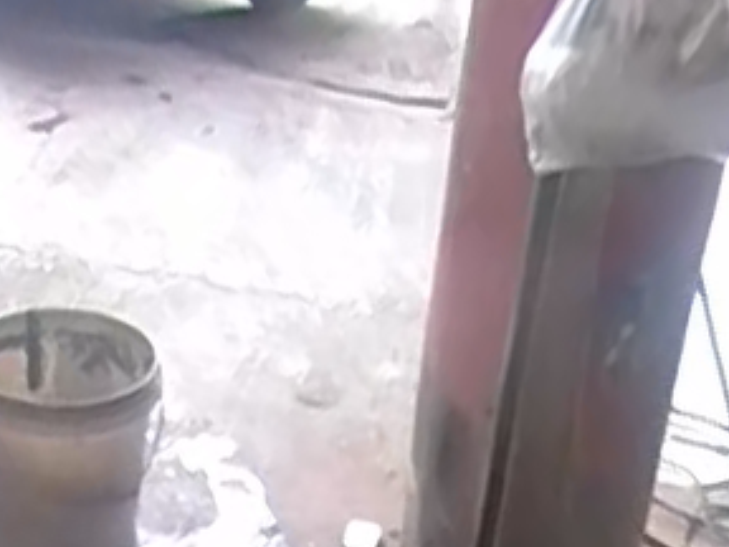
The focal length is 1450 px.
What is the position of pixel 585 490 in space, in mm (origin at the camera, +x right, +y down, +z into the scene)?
(317, 313, 2127)

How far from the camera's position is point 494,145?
2.122m

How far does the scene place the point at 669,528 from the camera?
103.84 inches

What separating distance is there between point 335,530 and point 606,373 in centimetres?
63.5

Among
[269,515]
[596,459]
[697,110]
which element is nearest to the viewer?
[697,110]

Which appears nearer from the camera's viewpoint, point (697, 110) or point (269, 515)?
point (697, 110)

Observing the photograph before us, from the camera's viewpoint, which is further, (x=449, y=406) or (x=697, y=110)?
(x=449, y=406)

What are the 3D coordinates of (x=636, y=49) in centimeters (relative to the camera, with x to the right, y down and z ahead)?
(32.1, -26.6, 178.7)

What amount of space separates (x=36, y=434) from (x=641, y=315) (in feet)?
3.163

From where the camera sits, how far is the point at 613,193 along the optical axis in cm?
199.4

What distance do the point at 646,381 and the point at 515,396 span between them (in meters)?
0.192

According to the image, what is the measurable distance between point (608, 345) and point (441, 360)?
11.51 inches

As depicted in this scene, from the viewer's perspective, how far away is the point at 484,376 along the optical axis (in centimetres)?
220.1

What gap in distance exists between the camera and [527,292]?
6.969 feet

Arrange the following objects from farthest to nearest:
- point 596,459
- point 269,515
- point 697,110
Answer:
point 269,515
point 596,459
point 697,110

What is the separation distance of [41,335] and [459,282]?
728 millimetres

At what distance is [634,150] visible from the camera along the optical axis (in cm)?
192.5

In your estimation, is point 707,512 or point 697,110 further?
point 707,512

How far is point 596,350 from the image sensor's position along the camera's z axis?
213.2 centimetres

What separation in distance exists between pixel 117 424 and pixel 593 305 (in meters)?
0.787

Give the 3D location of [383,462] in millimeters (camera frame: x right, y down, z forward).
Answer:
(35, 353, 2720)

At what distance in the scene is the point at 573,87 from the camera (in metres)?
1.791

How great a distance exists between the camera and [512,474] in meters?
2.215
